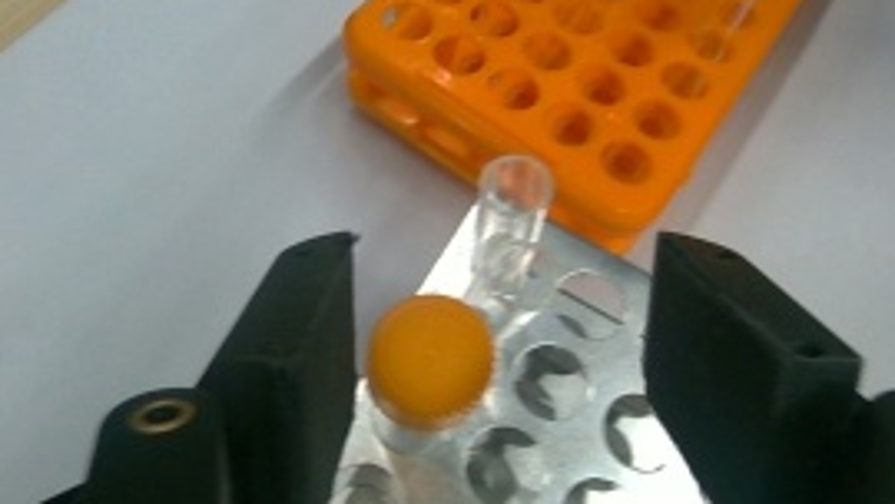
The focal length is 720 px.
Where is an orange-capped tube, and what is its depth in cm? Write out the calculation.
Location: (432, 359)
Endpoints: (429, 296), (429, 429)
Apparent size = 429 − 296 = 133 px
Physical size ≈ 2.1 cm
Depth = focal length × physical size ÷ apparent size = 720 × 2.1 ÷ 133 = 11.4 cm
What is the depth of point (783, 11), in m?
0.279
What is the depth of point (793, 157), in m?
0.307
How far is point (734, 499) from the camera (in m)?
0.080
